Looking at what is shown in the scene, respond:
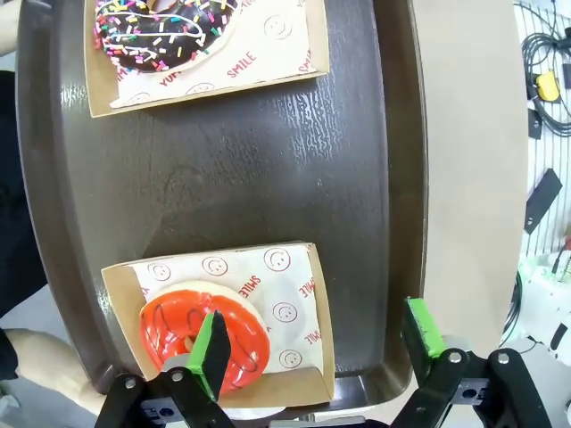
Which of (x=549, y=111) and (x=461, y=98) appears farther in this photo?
(x=549, y=111)

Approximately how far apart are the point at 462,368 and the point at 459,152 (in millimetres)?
401

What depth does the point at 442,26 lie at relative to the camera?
0.36m

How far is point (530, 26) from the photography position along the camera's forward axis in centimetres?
46.2

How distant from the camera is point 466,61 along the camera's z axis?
0.37 metres

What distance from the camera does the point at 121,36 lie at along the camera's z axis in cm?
15.7

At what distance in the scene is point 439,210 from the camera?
43.2 centimetres

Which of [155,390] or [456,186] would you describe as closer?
[155,390]

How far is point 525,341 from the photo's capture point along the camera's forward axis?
2.158ft

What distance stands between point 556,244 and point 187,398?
0.86 metres

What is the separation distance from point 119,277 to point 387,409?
0.57m

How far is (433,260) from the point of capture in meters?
0.45

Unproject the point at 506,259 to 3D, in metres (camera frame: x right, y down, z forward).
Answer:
(0.371, 0.070, 0.452)

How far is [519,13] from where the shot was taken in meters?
0.46

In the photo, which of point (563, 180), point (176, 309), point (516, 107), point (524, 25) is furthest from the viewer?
point (563, 180)

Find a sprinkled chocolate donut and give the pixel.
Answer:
(165,30)

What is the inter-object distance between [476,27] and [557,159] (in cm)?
41.0

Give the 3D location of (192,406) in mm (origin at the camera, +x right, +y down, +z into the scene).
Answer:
(-28, 56, 83)

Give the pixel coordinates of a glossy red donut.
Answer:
(244, 330)
